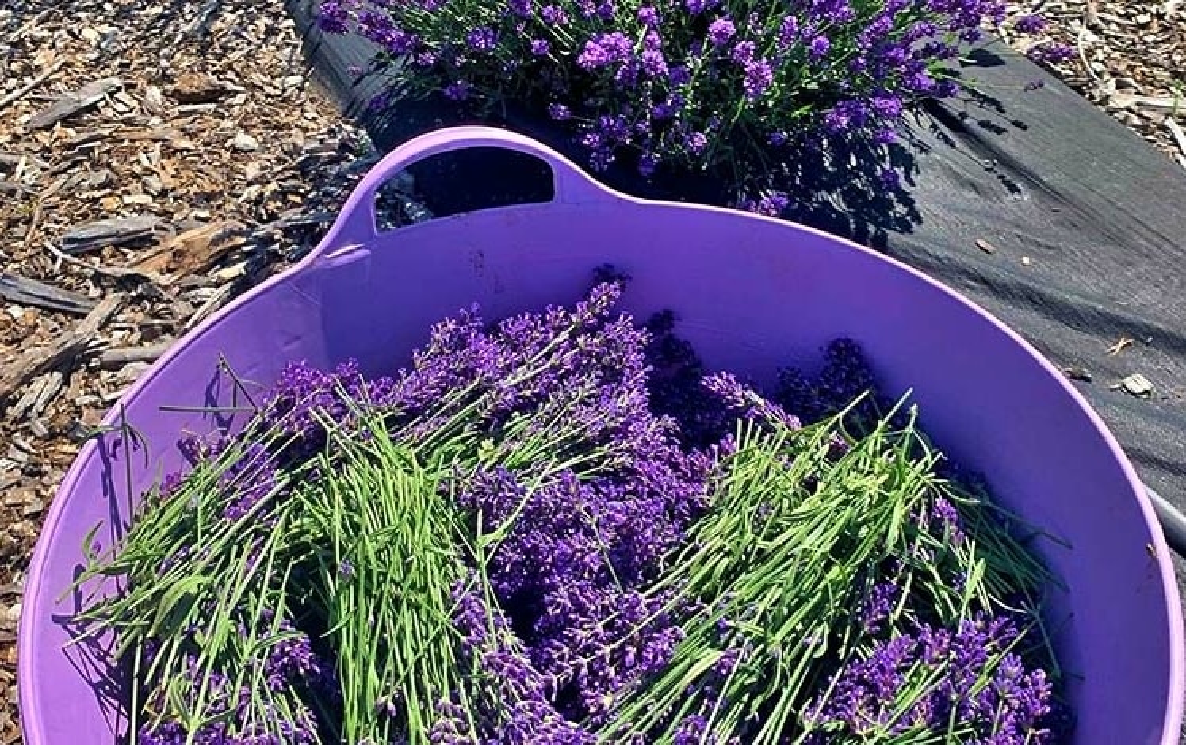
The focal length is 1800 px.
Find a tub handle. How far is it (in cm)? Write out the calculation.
Pixel: (436, 145)
Edge pixels: (306, 259), (570, 160)
Span in the image = sqrt((570 - 306)^2 + (259 - 160)^2) = 282 px
Physical span ≈ 12.0 cm
Distance = focal length * physical span / span in the image = 1800 * 12.0 / 282 = 76.6 cm
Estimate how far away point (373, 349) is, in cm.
82.5
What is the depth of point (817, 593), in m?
0.72
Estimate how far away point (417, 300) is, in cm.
82.5
